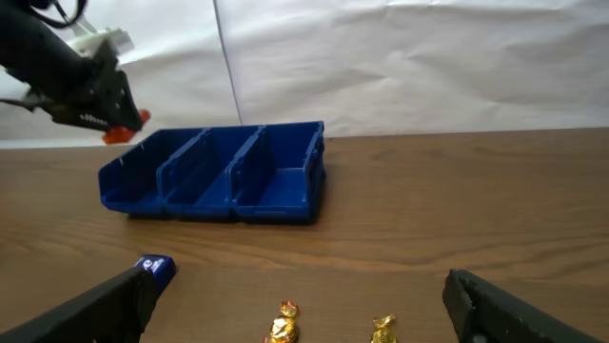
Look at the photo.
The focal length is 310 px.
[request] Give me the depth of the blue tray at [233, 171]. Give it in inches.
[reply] 15 inches
